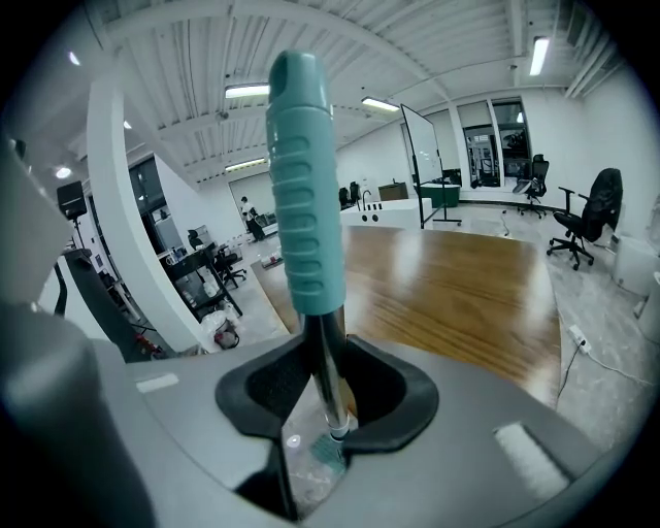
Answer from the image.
Along the viewing direction, how far away is the teal grip at pixel column 304, row 186? Measure in m.
Answer:
0.06
Between the metal shaft at pixel column 326, row 366 and the surface at column 212, row 277, which is further from where the shot was taken?
Answer:
surface at column 212, row 277
Quick one: the surface at column 197, row 243 or the surface at column 207, row 301, which is farther out from the camera?
Answer:
surface at column 197, row 243
The surface at column 421, row 174 nearer to the lens than the surface at column 348, row 168?
Answer:
Yes.
Farther one, the surface at column 461, row 207 or the surface at column 352, row 252?
Answer:
surface at column 461, row 207
